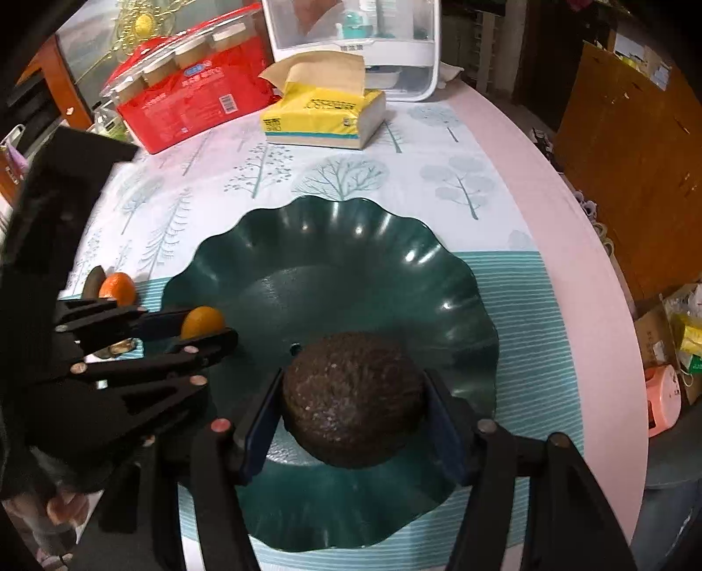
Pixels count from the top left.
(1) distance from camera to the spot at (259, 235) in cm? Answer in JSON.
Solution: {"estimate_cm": 20.2}
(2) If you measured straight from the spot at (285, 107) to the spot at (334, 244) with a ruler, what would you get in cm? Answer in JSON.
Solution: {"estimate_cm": 20.6}
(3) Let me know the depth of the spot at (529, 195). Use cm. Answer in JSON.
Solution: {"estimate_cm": 22.8}
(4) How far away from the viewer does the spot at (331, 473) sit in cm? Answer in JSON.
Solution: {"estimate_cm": 13.3}
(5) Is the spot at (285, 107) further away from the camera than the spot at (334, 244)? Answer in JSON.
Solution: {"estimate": true}
